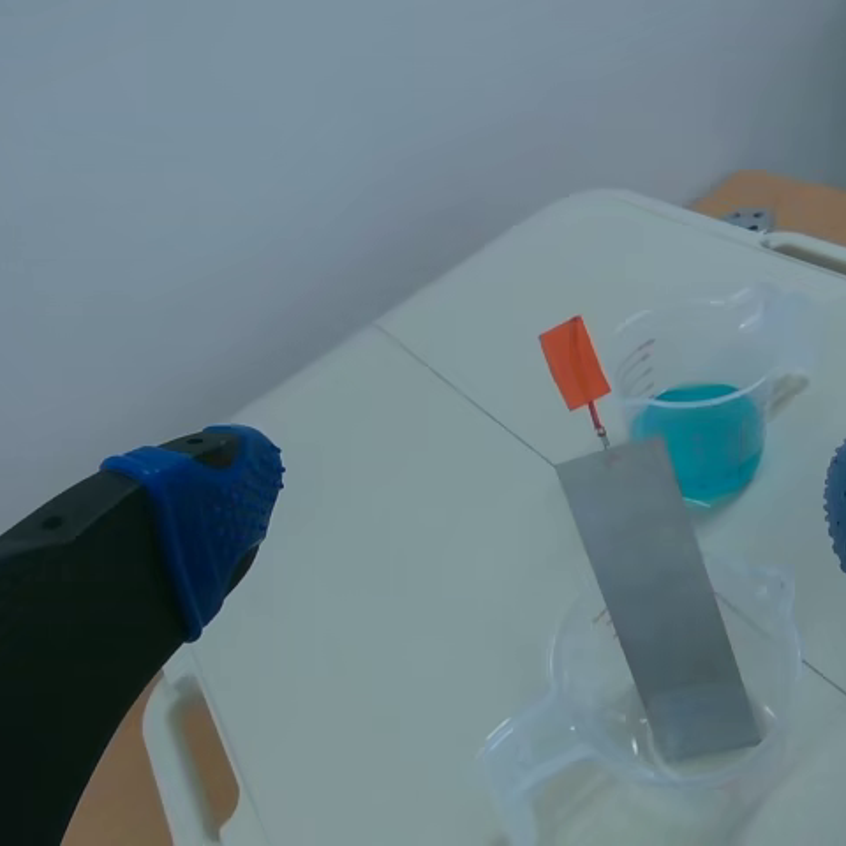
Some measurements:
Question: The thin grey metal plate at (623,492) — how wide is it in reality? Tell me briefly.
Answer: To fit around the thin grey metal plate at (623,492), the fingers should spread 4.3 centimeters.

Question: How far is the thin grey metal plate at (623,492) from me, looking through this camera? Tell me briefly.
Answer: Measured from the camera, the thin grey metal plate at (623,492) is 27.9 centimeters away.

